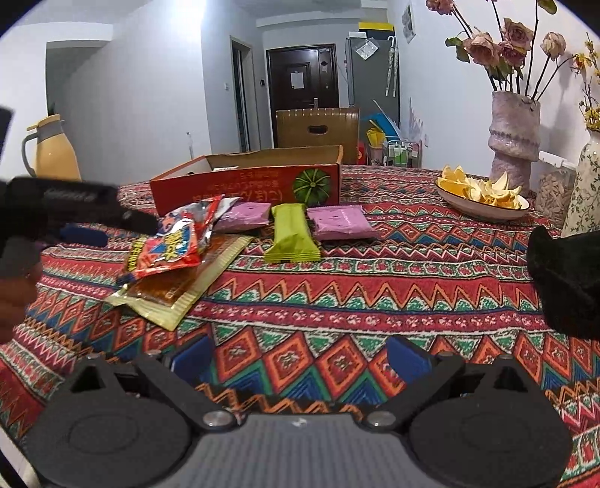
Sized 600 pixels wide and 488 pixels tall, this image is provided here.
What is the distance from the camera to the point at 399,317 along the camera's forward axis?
206mm

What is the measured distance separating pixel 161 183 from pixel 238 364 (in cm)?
37.5

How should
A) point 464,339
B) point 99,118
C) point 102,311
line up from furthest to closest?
point 99,118, point 102,311, point 464,339

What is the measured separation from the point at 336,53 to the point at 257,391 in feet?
16.486

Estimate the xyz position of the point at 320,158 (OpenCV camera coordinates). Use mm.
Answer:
(41, -244, 570)

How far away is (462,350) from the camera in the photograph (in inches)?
6.67

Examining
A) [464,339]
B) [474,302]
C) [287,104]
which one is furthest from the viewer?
[287,104]

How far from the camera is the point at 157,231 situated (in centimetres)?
20.4

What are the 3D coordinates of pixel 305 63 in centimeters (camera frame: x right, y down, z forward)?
(7.7, -347.5, 372.3)

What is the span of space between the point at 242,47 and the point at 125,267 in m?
4.313

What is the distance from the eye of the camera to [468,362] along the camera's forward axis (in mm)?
160

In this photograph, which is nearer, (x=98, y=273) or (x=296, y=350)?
(x=296, y=350)

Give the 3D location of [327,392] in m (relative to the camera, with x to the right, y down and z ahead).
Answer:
(0.016, 0.073, 0.156)

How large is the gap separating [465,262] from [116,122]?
3.854 m

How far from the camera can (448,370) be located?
2.89 inches

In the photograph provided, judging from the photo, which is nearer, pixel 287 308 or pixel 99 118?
pixel 287 308

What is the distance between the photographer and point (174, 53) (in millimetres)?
2066

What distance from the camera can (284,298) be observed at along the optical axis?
0.235 meters

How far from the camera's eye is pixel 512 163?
0.450 m

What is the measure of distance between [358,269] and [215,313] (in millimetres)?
140

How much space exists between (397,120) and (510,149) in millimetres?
2617

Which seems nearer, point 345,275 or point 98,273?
point 345,275

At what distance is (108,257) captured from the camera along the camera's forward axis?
0.335 meters
